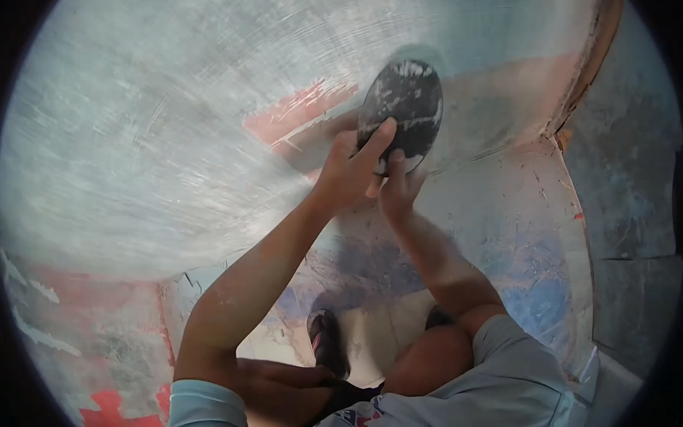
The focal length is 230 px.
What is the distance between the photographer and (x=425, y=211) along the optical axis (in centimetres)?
62.0

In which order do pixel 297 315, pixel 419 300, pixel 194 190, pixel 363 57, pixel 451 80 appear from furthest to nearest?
pixel 297 315 > pixel 419 300 > pixel 194 190 > pixel 451 80 > pixel 363 57

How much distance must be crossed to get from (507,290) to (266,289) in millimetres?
609

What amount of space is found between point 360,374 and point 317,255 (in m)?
0.43

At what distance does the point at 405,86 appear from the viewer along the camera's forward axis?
21.2 centimetres

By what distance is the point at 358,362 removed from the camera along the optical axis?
1.987 ft

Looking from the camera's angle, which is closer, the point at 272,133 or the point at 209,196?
the point at 272,133

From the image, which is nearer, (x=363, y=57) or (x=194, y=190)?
(x=363, y=57)

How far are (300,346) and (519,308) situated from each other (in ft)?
2.31

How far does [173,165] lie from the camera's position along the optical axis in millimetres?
308

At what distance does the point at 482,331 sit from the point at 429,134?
0.27 meters

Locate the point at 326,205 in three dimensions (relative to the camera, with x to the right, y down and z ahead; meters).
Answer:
(-0.017, -0.009, 0.260)

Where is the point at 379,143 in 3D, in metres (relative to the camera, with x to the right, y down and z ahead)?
(0.043, -0.079, 0.247)

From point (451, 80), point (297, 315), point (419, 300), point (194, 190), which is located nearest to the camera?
point (451, 80)

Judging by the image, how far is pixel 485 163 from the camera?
572 millimetres

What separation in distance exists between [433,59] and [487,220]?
472mm

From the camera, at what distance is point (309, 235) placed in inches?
10.58

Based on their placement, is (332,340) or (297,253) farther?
(332,340)

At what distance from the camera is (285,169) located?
43.6 cm

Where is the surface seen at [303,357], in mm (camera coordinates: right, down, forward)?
(-132, 501, 670)

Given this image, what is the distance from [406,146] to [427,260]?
0.596ft

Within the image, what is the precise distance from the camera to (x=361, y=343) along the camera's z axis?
2.021ft

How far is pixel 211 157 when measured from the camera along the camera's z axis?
13.34 inches
